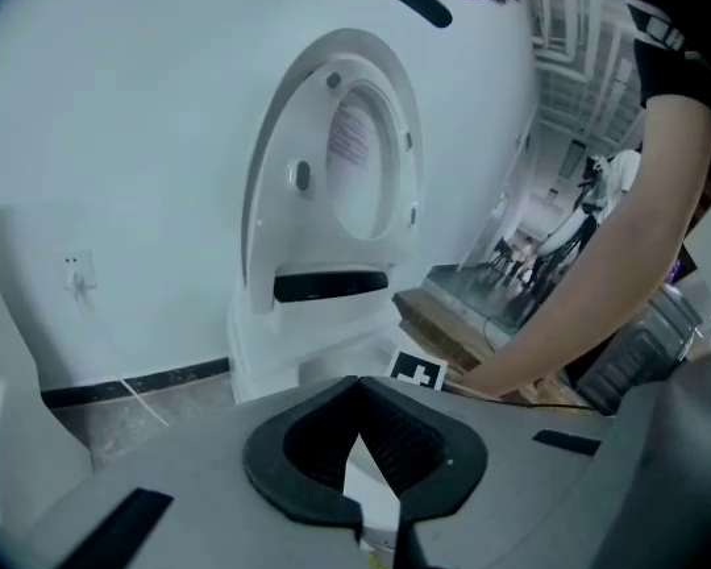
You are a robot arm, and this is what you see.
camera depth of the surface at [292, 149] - 21.9 centimetres
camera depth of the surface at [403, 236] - 44.3 centimetres
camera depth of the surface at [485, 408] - 6.7 centimetres
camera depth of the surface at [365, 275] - 44.9 centimetres
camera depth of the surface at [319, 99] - 22.3 centimetres
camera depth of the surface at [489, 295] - 165.8 centimetres
